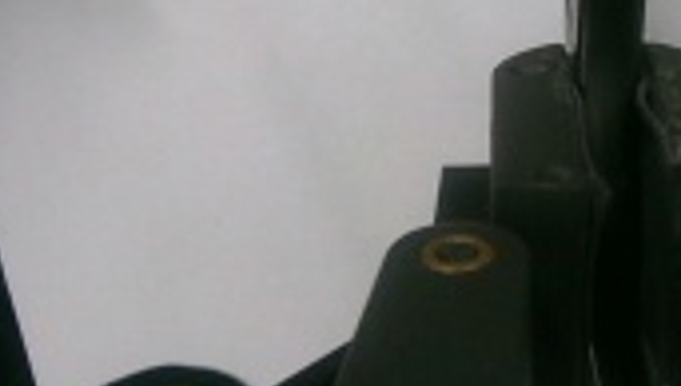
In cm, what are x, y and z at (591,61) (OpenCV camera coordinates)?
(2.6, -1.4, 8.6)

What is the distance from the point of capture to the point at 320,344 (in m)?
0.216

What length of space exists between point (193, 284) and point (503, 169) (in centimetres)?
16.7

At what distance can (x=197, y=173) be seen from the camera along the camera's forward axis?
0.808 feet

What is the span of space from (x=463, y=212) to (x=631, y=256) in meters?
0.019

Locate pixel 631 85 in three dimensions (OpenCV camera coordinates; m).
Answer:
(0.030, -0.011, 0.087)

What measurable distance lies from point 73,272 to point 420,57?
115mm

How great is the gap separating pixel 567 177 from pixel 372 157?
14.0 centimetres

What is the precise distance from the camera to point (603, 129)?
88 mm

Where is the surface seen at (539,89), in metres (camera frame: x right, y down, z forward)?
(0.022, -0.011, 0.092)

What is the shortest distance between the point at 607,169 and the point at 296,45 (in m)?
0.159

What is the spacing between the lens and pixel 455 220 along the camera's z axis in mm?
80

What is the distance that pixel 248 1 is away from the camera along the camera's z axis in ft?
0.818

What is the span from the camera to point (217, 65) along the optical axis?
251 mm

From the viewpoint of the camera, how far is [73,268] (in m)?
0.261

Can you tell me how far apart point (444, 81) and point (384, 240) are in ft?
0.136

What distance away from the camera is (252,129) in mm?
240

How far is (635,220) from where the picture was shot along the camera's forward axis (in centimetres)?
8.8
